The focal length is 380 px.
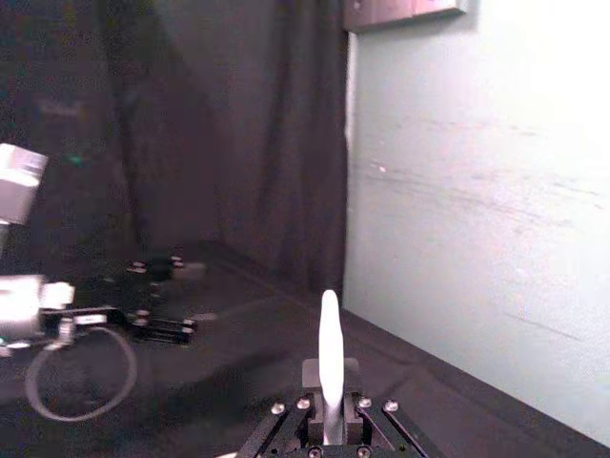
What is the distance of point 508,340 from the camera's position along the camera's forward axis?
72.4cm

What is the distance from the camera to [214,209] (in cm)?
89.6

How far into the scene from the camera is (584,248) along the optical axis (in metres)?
0.60

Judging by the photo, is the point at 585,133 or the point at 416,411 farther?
the point at 585,133

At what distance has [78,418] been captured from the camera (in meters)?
0.34

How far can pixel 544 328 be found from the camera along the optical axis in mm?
672

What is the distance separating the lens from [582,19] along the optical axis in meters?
0.56

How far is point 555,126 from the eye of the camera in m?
0.60

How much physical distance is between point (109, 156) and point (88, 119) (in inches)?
2.98

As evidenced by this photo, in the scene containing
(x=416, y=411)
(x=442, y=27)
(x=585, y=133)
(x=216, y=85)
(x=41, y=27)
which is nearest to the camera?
(x=416, y=411)

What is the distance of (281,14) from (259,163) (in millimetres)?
327

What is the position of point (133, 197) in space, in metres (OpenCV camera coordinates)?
(-0.364, -0.068, 0.798)

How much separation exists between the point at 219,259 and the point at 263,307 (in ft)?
0.80

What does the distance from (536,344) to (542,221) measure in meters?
0.23

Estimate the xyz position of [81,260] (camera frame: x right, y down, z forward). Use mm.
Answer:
(-463, 65, 774)

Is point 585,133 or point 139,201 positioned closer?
point 585,133

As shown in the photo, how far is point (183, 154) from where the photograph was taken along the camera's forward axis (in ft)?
2.70

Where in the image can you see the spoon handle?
(329, 348)
